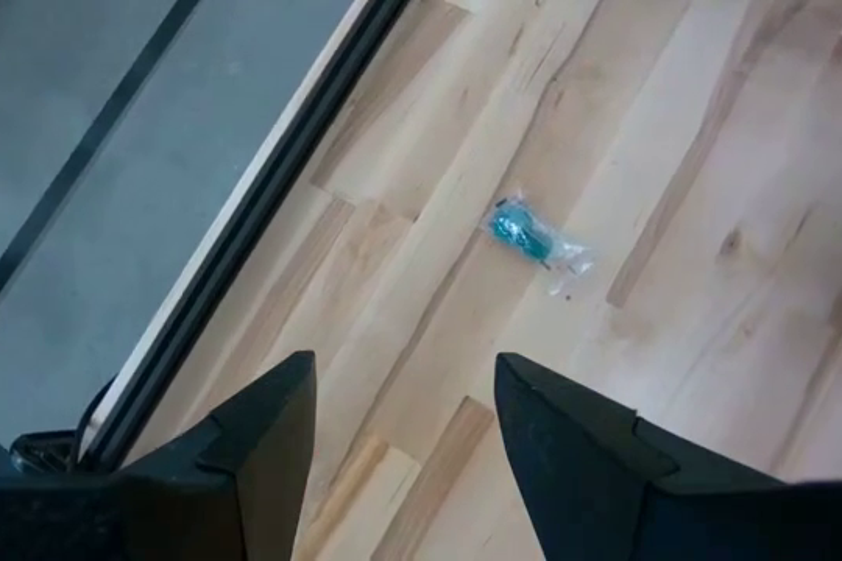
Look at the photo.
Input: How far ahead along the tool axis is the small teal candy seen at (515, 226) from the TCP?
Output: Approx. 228 millimetres
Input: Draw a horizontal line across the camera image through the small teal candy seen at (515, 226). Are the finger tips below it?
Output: Yes
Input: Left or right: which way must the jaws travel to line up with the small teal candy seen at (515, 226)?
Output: Right
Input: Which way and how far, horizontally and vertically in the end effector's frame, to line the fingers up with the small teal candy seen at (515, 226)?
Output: Right by 90 millimetres, down by 22 millimetres
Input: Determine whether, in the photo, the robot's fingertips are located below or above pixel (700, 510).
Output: Above
